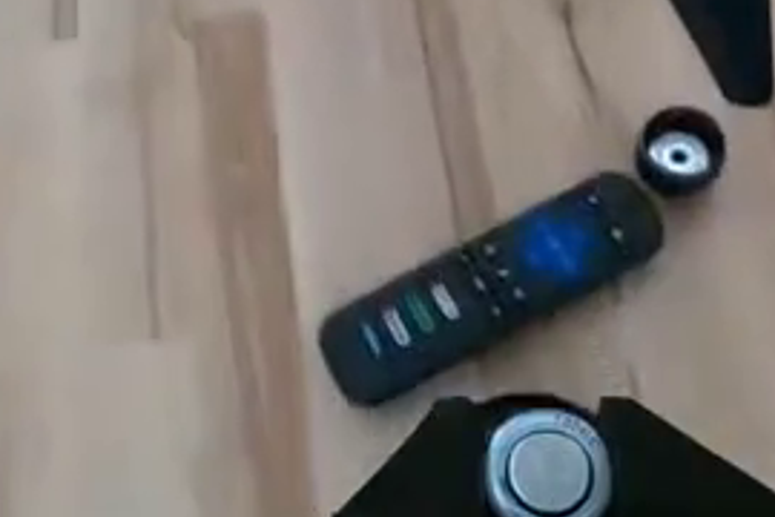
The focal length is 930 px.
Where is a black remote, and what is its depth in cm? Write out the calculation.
Location: (586, 236)
Endpoints: (330, 371), (651, 204)
Size in pixels = √((651 − 330)² + (371 − 204)²) = 362 px
Physical size ≈ 13.9 cm
Depth = focal length × physical size ÷ size in pixels = 930 × 13.9 ÷ 362 = 35.7 cm
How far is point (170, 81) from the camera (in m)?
0.426
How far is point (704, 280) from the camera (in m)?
0.369
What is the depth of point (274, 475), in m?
0.348
